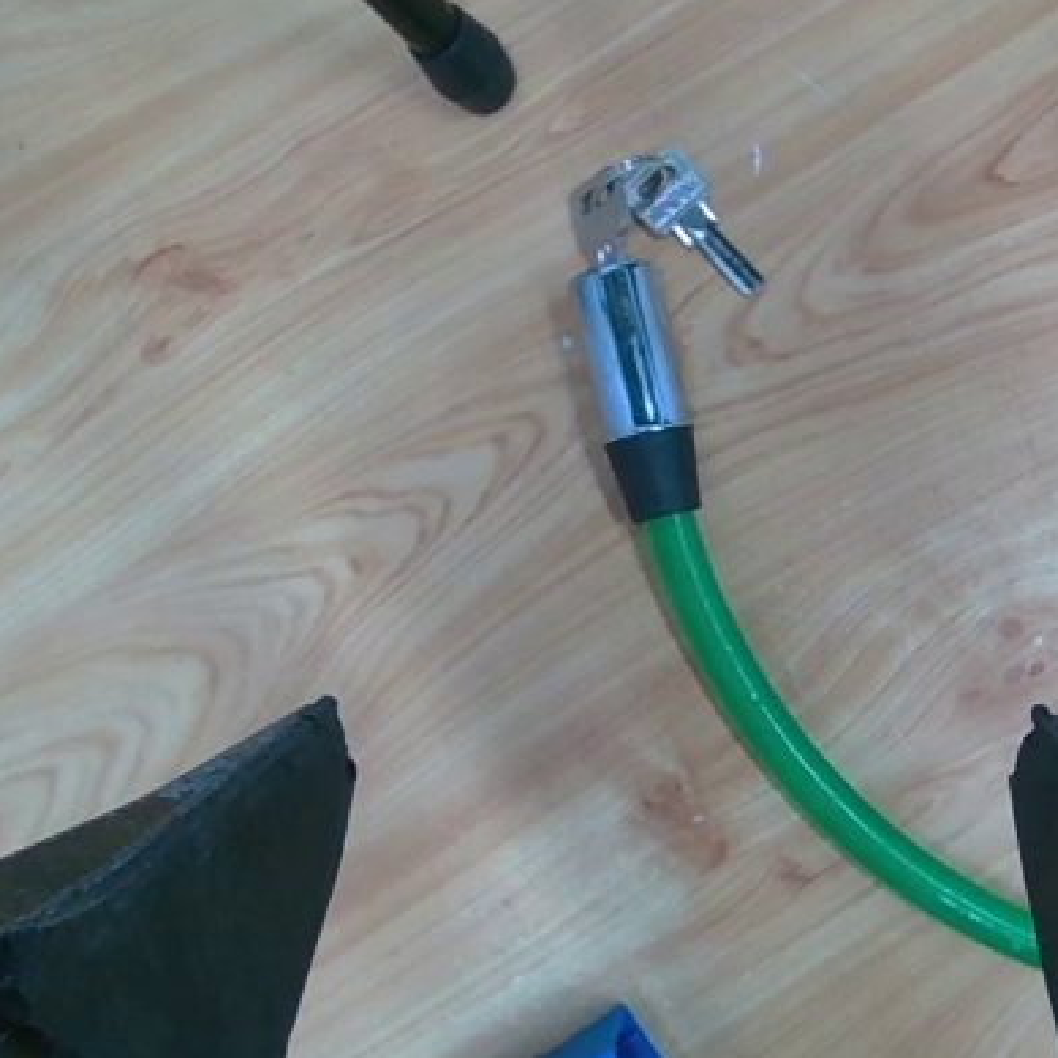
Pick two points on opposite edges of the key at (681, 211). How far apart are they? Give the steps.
Real span ≈ 4.2 cm
Edge pixels: (630, 160), (757, 287)
Span in the image = √((757 − 630)² + (287 − 160)²) = 180 px
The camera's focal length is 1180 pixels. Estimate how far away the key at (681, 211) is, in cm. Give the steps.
Depth = focal length × real span ÷ span in the image = 1180 × 4.2 ÷ 180 = 27.5 cm
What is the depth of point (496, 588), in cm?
28.8
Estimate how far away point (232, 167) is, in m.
0.291
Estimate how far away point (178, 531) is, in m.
0.291
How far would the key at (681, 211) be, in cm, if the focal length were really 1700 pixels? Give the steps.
Depth = focal length × real span ÷ span in the image = 1700 × 4.2 ÷ 180 = 39.7 cm
